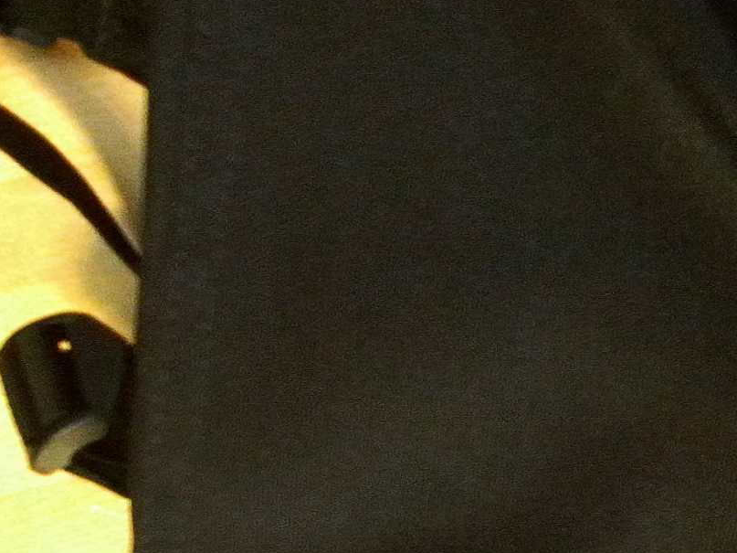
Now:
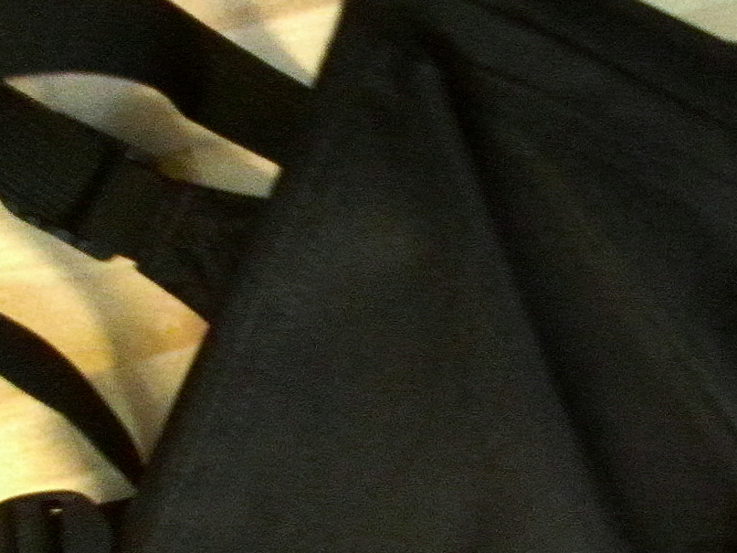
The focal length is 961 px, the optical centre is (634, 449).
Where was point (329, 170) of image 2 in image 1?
out of view
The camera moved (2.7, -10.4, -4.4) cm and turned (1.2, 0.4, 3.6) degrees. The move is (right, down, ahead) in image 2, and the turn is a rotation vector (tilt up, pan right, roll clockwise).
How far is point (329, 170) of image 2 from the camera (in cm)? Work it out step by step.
Same point in image 1: out of view, so can't triangulate
Depth ~ 26.2 cm
